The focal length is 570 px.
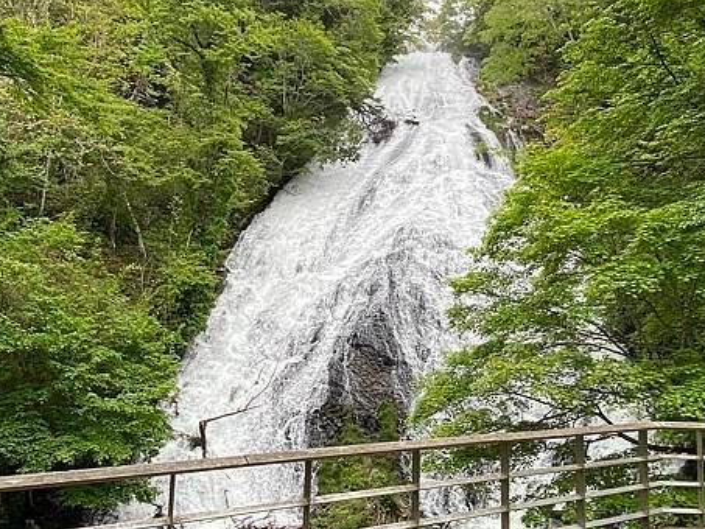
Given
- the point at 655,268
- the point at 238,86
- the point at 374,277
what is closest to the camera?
the point at 655,268

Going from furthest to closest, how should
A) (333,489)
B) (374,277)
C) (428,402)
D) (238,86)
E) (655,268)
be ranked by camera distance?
(238,86) > (374,277) > (333,489) > (428,402) > (655,268)

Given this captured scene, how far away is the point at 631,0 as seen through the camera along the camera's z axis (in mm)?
5754

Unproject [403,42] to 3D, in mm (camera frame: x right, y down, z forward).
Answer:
(2434, -10431, 26924)

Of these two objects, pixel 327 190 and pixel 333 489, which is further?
pixel 327 190

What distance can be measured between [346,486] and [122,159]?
684 cm

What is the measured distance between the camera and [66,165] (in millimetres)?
11174

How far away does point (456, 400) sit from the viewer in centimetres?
569

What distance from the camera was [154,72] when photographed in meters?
13.2

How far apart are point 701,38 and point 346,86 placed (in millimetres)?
12975

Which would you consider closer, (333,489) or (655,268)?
(655,268)

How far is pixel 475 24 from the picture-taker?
82.4ft

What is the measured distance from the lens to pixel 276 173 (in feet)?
54.0

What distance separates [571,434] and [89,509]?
7.01m

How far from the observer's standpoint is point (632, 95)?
598 cm

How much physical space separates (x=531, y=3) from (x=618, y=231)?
14.4 m

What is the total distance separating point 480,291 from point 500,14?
14.5 m

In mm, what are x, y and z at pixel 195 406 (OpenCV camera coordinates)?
(-2618, 2380, 9592)

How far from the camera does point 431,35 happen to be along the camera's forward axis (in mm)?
31877

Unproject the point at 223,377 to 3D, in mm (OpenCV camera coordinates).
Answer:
(-2291, 2010, 10212)

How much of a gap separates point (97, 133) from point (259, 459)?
8147 mm

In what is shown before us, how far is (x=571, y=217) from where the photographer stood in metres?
5.26

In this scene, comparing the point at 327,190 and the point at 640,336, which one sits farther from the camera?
the point at 327,190
